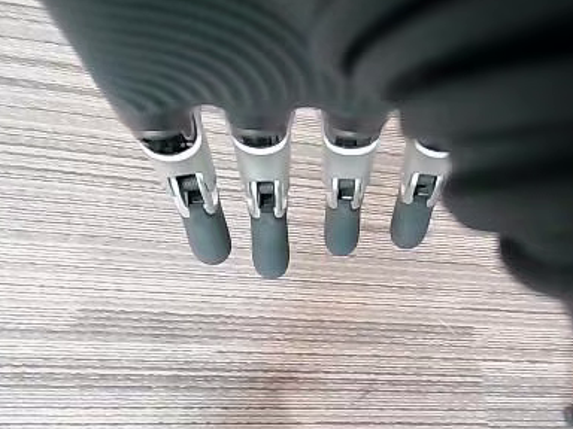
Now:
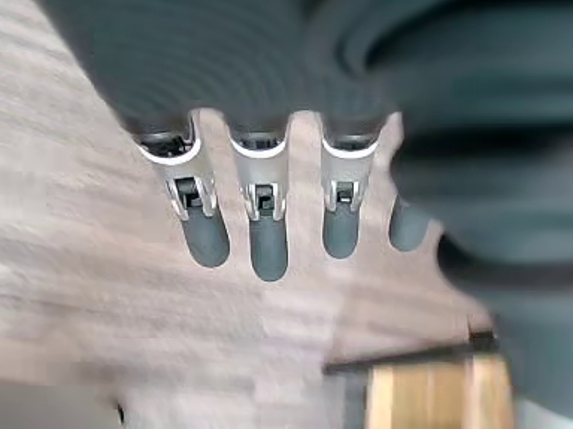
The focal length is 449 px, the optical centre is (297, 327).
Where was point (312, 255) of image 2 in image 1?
hidden
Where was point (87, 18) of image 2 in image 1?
on the gripper
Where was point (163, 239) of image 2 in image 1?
[355, 286]
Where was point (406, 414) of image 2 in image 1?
out of view
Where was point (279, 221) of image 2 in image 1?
moved
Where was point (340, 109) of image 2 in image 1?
on the gripper
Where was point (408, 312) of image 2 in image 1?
out of view
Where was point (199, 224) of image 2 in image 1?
moved
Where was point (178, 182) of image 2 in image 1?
on the gripper
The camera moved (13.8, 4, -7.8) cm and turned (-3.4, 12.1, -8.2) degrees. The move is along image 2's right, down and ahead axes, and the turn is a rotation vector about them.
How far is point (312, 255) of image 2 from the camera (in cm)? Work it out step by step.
Match in image 1: hidden, so can't triangulate
Estimated depth ~ 67.5 cm
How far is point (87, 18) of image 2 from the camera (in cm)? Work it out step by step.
Match in image 1: it moves with the camera, so can't triangulate
Estimated depth ~ 6.4 cm
